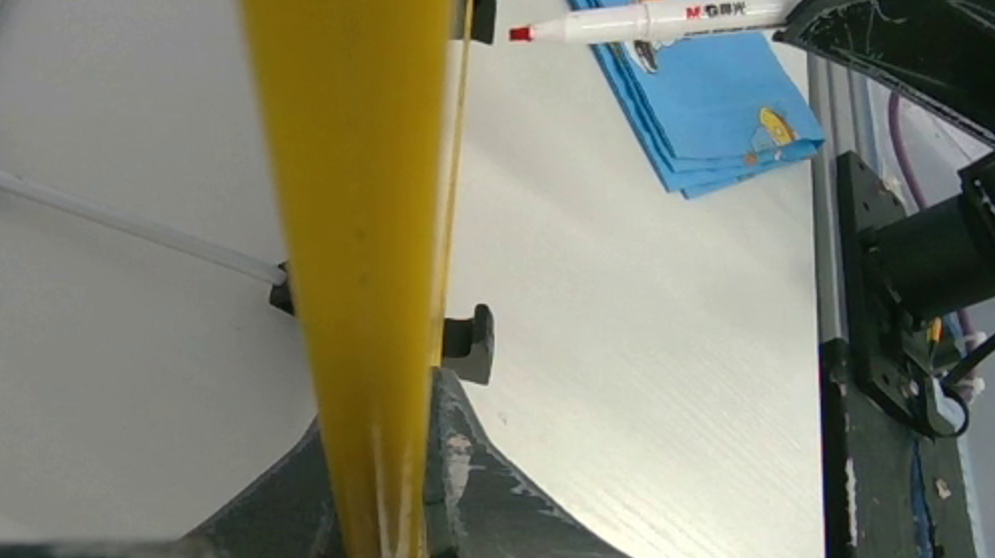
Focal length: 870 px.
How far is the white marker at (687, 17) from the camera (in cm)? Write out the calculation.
True size ≈ 7.2 cm
Endpoints: (511, 40), (797, 4)
Apparent size = √((797 − 511)² + (40 − 4)²) = 288 px
Distance from the camera = focal length × true size / apparent size = 870 × 7.2 / 288 = 21.8 cm
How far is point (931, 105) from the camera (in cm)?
22.8
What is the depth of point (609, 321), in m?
0.353
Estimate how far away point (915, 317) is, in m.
0.513
